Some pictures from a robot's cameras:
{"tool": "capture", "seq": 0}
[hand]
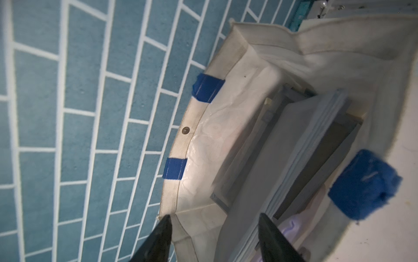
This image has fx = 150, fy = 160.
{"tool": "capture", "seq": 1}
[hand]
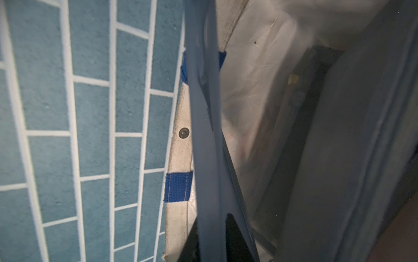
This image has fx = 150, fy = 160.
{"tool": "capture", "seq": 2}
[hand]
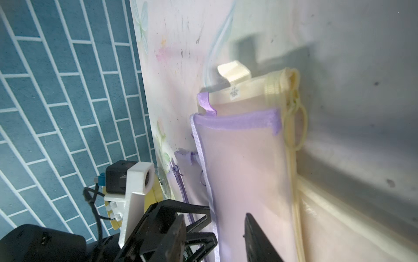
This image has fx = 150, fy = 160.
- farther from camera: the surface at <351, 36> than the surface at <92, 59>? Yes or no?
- no
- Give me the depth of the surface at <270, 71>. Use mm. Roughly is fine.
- around 96 mm
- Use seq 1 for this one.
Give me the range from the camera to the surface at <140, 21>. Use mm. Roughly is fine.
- around 176 mm
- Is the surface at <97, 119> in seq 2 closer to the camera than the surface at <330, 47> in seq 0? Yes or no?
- no
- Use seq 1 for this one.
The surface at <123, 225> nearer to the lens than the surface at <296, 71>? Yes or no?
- no
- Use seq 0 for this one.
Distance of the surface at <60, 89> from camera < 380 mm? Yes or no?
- yes
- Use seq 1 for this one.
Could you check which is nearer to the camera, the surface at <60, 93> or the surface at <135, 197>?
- the surface at <60, 93>
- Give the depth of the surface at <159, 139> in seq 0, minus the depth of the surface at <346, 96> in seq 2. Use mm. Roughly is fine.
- 239 mm
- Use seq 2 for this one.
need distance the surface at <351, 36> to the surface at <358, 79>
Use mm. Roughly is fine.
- around 17 mm
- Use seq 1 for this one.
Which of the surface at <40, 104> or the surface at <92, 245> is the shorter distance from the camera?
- the surface at <40, 104>
